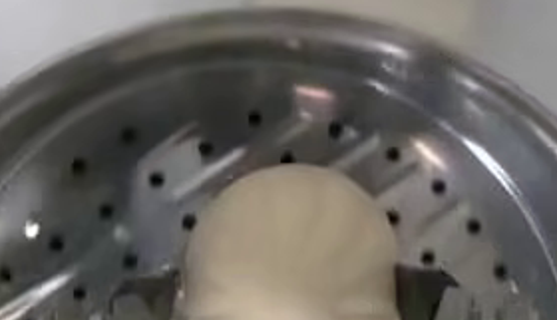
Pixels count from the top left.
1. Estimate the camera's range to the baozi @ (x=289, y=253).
23.4cm.
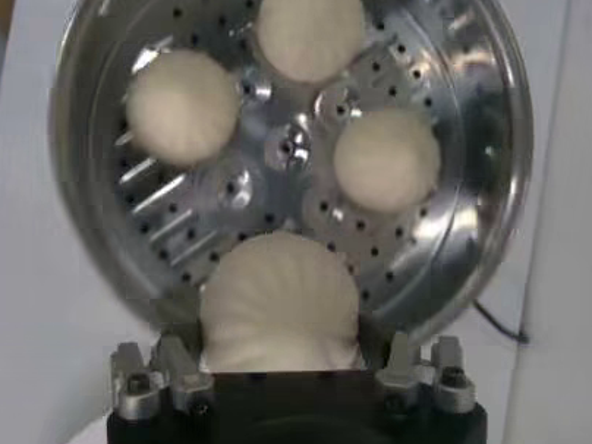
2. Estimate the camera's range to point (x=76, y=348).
47.2cm.
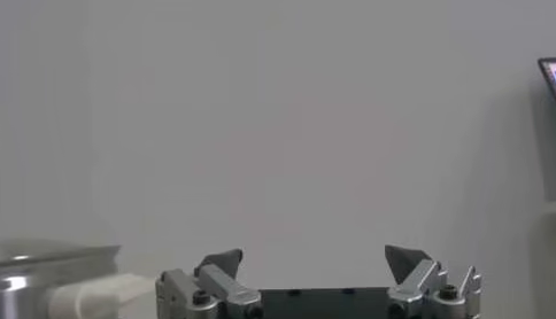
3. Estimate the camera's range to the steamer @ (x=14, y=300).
22.2cm.
